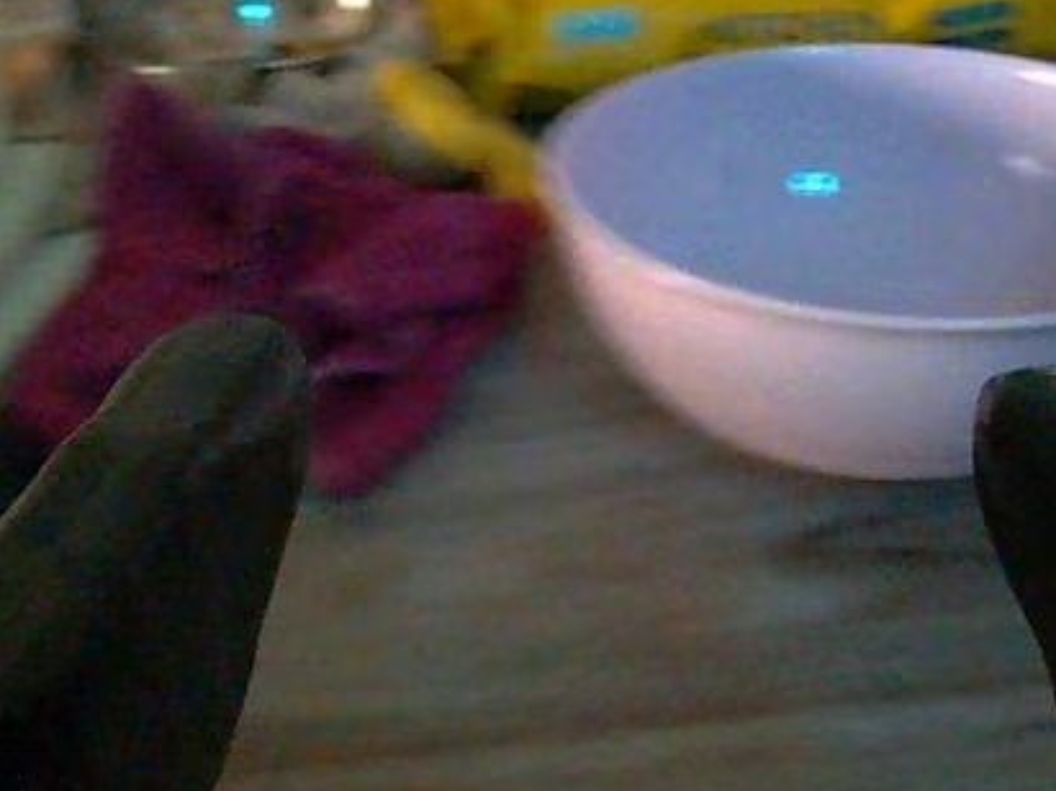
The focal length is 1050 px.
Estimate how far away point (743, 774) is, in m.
0.160
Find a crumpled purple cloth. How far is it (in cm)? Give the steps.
Position in the image: (268, 283)
Edge pixels: (93, 262), (462, 372)
Apparent size = √((462 - 93)² + (372 - 262)²) = 385 px
Real size ≈ 9.3 cm
Distance = focal length · real size / apparent size = 1050 · 9.3 / 385 = 25.4 cm
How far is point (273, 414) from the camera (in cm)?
8.8
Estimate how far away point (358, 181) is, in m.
0.276
